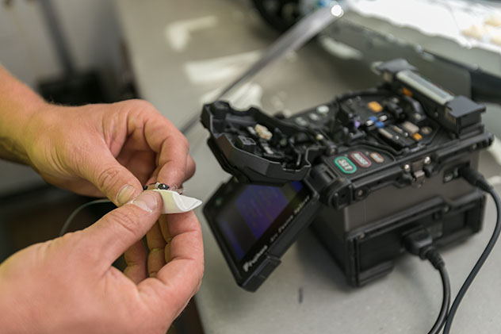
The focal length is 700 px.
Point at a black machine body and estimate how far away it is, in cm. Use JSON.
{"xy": [346, 174], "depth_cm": 42.4}
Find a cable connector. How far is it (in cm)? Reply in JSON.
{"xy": [423, 247], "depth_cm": 45.6}
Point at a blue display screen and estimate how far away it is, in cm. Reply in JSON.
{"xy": [256, 213], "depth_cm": 46.0}
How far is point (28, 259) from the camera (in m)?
0.36
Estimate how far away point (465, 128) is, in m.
0.45
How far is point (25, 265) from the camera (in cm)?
35.9
